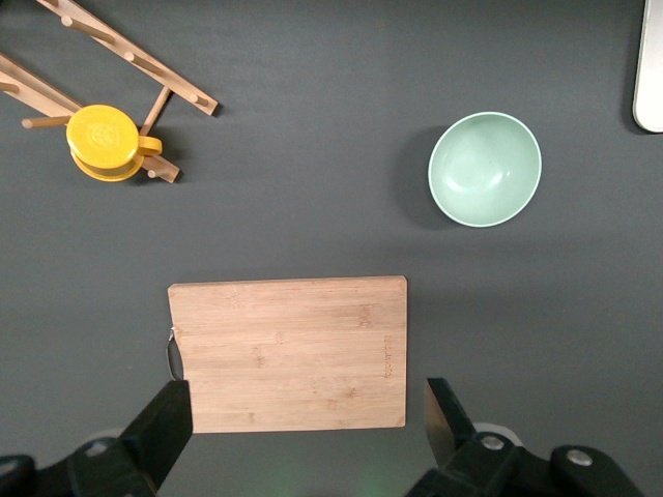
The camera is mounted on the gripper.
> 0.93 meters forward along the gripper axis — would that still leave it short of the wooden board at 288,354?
No.
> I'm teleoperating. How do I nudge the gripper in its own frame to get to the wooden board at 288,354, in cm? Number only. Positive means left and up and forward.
[+5.7, -12.1, +40.7]
